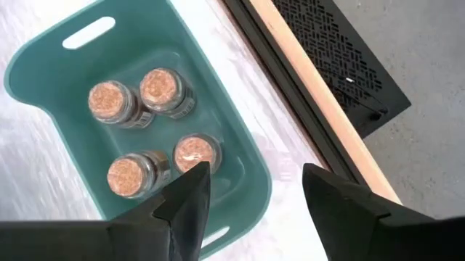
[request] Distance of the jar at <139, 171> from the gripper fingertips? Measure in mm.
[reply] approximately 122 millimetres
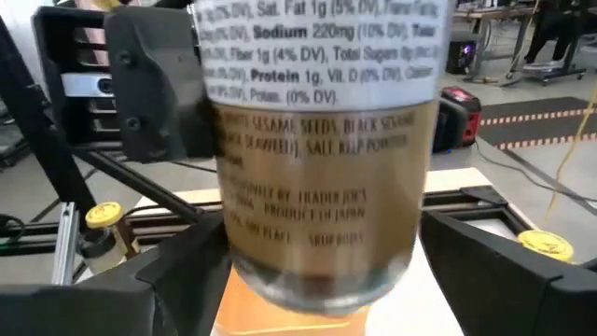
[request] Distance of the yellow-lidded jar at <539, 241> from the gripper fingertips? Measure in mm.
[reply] approximately 340 millimetres
